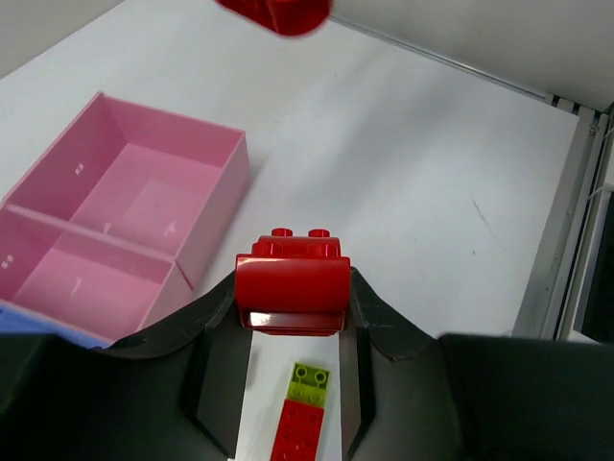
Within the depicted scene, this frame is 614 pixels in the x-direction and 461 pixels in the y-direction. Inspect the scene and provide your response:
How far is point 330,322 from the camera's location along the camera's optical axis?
0.384 ft

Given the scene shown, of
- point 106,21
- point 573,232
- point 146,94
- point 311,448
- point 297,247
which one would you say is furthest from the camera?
point 106,21

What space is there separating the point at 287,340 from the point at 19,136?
406 mm

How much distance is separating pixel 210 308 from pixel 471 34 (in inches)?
24.64

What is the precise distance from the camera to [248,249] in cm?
38.7

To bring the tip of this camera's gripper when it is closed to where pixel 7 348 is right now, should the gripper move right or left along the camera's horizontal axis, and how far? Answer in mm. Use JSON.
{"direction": "left", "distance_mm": 22}

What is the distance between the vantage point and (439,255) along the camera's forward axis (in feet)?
1.289

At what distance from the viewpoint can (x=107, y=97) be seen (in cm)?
38.8

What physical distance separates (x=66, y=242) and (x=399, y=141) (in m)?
0.380

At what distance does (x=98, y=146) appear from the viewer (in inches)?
15.85

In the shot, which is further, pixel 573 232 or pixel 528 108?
pixel 528 108

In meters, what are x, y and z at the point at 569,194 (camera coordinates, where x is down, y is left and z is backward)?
(-0.047, -0.312, -0.444)

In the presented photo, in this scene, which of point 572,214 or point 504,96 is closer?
point 572,214

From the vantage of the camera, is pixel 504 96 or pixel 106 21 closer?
pixel 504 96

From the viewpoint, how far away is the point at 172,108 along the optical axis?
0.483 m

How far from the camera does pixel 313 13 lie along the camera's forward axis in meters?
0.161

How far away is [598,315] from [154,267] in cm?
41.5

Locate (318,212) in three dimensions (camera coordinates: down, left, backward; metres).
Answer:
(-0.023, -0.012, -0.413)

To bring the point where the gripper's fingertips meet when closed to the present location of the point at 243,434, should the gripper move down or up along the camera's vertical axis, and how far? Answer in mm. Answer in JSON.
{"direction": "down", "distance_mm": 146}

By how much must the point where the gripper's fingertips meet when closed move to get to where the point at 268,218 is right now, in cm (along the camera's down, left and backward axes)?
(-3.3, 3.6, -25.7)

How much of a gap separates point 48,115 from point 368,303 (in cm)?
52.8

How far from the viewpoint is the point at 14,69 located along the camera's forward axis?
0.510 m

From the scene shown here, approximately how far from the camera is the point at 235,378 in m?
0.117

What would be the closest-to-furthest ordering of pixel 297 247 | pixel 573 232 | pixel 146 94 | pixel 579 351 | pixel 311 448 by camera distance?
pixel 579 351, pixel 297 247, pixel 311 448, pixel 573 232, pixel 146 94

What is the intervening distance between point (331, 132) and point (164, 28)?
0.323 meters

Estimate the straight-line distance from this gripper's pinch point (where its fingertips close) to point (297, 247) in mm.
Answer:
36

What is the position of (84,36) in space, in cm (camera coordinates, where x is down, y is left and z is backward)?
(-29.2, 32.8, -55.1)
